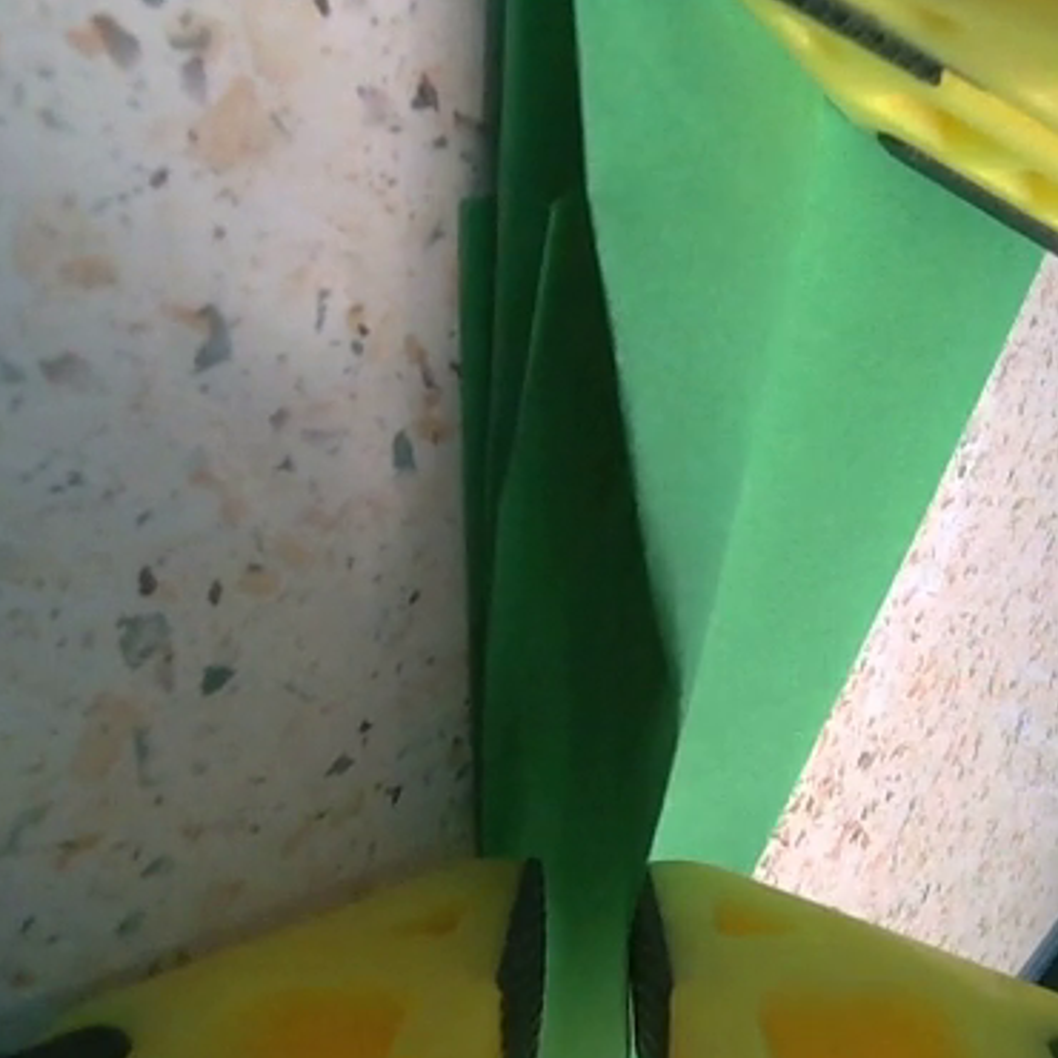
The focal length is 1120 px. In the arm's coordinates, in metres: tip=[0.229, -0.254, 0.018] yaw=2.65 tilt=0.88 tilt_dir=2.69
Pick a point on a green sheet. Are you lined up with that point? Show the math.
Green sheet: at (739, 350)
Spot straight below the gripper: (533, 880)
Offset right in the image ≈ 0.027 m
Offset up in the image ≈ 0.042 m
Image right, in the arm's axes = (cos(yaw), sin(yaw)) = (cos(2.65), sin(2.65)) = (-0.882, 0.472)
Image up, in the arm's axes = (-sin(yaw), cos(yaw)) = (-0.472, -0.882)
Move = offset right × image right + offset up × image up = 0.027 × (-0.882, 0.472) + 0.042 × (-0.472, -0.882) = (-0.044, -0.024) m
Target = tip + move = (0.229, -0.254) + (-0.044, -0.024) = (0.185, -0.278) m
Distance to move = √((-0.044)² + (-0.024)²) = 0.050 m
Lined up (within 0.02 m)? 0.050 ≥ 0.02, so no
